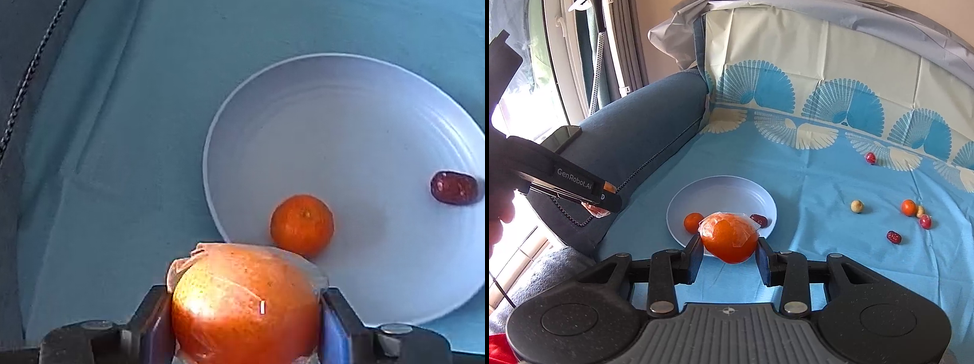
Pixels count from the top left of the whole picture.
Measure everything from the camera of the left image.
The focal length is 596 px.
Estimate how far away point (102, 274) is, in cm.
32.0
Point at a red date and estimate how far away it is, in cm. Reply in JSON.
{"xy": [452, 187], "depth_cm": 37.1}
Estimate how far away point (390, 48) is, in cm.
46.2
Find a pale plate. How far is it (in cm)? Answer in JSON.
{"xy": [370, 118], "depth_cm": 40.7}
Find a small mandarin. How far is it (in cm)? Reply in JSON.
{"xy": [302, 222], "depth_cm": 33.5}
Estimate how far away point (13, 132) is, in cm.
33.8
